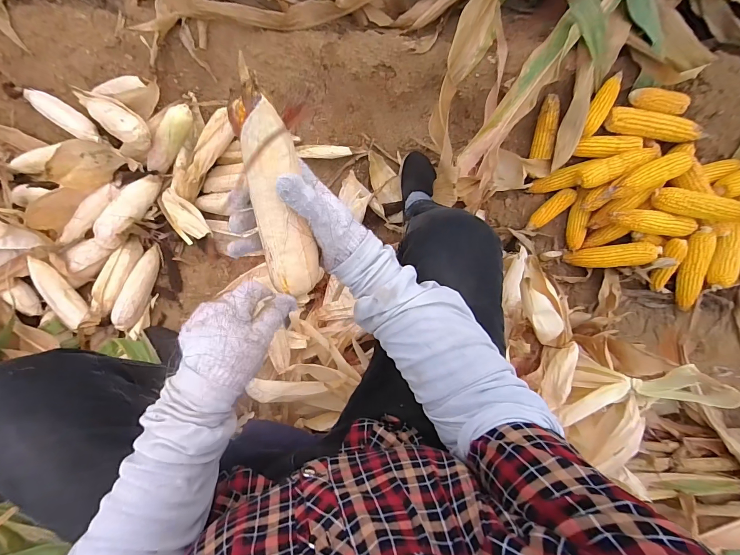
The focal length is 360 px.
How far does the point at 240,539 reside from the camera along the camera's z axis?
0.271 m

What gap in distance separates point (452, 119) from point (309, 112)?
361 millimetres

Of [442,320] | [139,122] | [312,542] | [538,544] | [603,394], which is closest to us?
[538,544]

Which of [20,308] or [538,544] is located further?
[20,308]

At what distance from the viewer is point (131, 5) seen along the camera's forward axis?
0.816 m

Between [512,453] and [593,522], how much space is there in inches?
2.86

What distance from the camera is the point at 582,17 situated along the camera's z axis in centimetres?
78.1

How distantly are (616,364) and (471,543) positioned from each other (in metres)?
0.555

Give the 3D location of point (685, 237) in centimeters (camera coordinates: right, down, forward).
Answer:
(76.8, -9.8, 86.4)

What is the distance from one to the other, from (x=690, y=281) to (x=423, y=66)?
843 millimetres

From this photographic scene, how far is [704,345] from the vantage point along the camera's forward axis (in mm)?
901

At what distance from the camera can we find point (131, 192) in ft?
2.693

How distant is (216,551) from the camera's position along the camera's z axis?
27.1 centimetres

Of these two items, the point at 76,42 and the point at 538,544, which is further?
the point at 76,42

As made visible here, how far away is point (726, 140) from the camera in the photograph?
0.871 meters

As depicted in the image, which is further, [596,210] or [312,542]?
[596,210]

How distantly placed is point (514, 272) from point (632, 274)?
372 millimetres

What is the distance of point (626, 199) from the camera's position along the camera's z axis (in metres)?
0.850

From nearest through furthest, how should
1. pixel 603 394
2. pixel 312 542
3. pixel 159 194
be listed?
pixel 312 542
pixel 603 394
pixel 159 194

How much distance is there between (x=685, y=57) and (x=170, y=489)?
121.2 centimetres

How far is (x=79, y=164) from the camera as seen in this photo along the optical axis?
2.568 feet

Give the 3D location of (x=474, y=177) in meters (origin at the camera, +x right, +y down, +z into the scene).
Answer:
(0.232, -0.222, 0.793)

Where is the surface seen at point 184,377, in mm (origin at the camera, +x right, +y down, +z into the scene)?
(-178, 95, 340)
